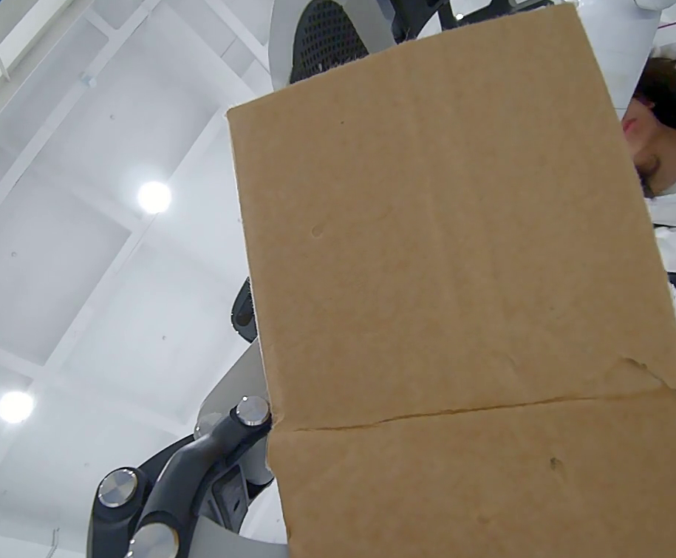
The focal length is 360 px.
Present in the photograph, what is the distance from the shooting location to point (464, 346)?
10.6 centimetres

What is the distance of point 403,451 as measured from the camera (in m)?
0.100

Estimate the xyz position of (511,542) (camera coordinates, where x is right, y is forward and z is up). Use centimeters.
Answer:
(4.7, 9.2, -7.1)

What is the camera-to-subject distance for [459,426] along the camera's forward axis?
0.100 metres

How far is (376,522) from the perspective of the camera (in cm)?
9.6

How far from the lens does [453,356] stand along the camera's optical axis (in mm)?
106

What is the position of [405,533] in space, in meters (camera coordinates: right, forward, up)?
(0.018, 0.095, -0.072)

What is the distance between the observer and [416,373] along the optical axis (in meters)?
0.105

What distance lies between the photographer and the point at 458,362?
4.15 inches

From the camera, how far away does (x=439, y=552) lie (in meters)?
0.093

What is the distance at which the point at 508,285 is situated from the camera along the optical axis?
108 millimetres

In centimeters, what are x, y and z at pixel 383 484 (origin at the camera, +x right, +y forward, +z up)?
(1.2, 9.9, -6.0)
